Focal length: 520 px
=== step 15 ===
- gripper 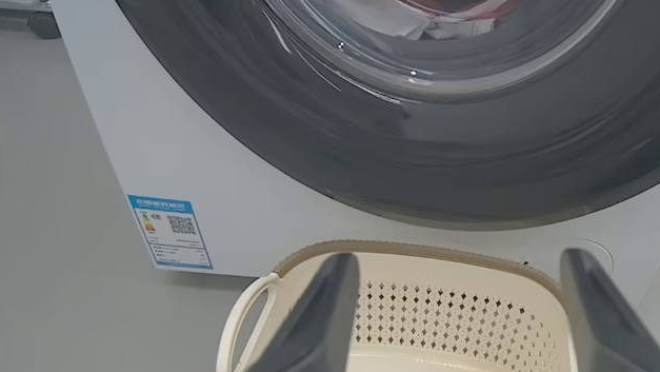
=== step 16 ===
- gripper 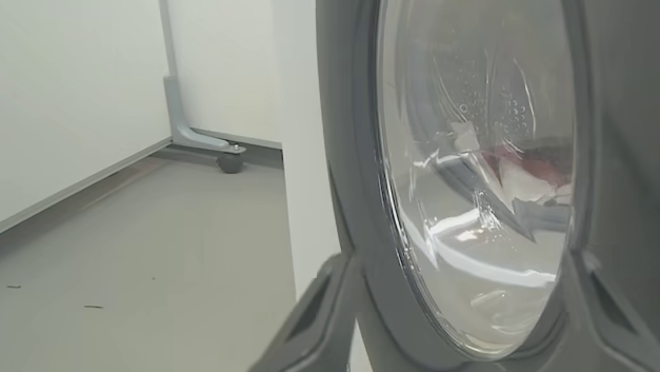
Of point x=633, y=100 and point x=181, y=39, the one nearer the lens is point x=633, y=100.
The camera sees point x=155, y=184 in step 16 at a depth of 1238 millimetres.
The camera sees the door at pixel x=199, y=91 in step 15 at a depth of 392 millimetres.
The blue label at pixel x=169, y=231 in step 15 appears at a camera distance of 558 millimetres.
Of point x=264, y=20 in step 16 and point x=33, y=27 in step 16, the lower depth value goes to point x=33, y=27 in step 16.
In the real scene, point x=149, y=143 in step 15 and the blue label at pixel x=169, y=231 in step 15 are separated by 106 millimetres, point to point.
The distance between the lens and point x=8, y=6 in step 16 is 895 millimetres.
